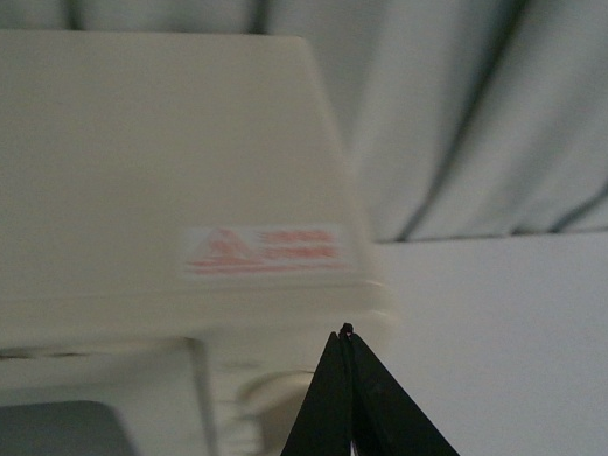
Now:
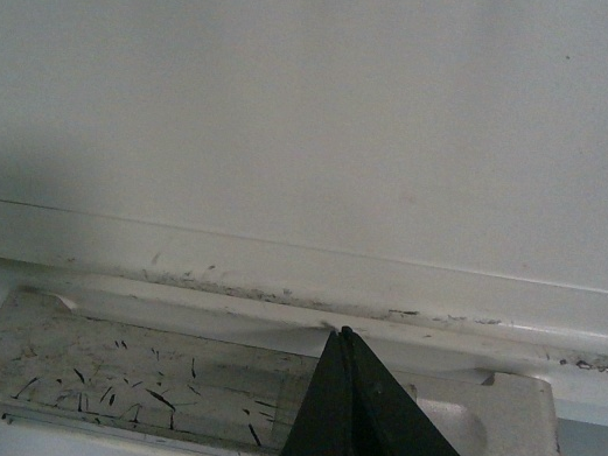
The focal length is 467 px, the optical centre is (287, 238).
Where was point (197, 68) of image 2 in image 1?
out of view
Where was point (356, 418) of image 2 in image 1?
on the gripper
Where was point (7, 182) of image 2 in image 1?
out of view
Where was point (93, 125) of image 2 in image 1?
out of view
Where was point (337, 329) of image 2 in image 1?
on the gripper
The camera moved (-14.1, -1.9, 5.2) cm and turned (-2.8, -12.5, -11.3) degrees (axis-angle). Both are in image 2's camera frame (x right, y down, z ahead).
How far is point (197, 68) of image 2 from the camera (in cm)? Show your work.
In image 1: out of view, so can't triangulate
Depth by eye ≈ 15.5 cm
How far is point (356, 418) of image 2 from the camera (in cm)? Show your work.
In image 1: it moves with the camera, so can't triangulate
Depth by eye ≈ 8.2 cm
